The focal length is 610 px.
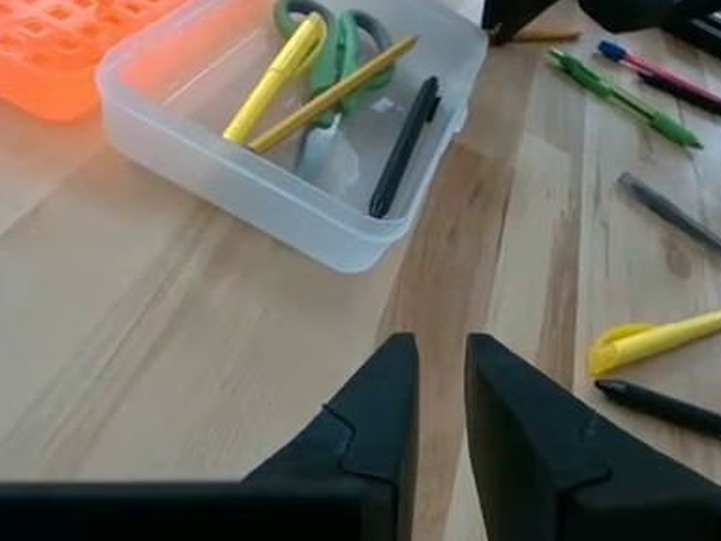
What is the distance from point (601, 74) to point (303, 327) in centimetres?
39.2

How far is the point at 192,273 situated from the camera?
231 mm

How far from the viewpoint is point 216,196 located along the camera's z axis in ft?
0.810

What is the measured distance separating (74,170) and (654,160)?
1.227 ft

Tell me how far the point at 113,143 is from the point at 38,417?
12.6cm

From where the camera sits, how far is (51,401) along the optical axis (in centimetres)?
18.5

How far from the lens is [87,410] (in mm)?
186

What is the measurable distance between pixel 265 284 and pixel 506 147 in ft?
0.642

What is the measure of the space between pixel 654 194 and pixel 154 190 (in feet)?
0.992

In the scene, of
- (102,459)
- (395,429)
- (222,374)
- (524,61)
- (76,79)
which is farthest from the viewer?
(524,61)

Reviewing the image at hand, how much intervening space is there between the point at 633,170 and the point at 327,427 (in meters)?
0.393

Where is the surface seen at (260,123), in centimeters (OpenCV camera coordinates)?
(-4.8, -7.1, 29.3)

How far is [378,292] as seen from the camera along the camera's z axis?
0.837ft

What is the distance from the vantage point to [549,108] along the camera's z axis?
42.3 cm

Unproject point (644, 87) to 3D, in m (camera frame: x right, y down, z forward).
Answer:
(0.246, -0.158, 0.510)

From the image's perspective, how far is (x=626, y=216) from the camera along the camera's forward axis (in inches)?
14.25

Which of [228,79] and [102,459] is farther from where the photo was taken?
[228,79]

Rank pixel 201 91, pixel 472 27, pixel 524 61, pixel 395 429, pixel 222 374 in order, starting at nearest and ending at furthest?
pixel 395 429 < pixel 222 374 < pixel 201 91 < pixel 472 27 < pixel 524 61

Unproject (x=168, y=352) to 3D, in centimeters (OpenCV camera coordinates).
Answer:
(-6.4, 2.7, 20.7)

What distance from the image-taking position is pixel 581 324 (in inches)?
11.20

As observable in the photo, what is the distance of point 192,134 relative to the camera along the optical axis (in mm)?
228

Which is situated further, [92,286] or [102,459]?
[92,286]

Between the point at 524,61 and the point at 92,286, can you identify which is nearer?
the point at 92,286
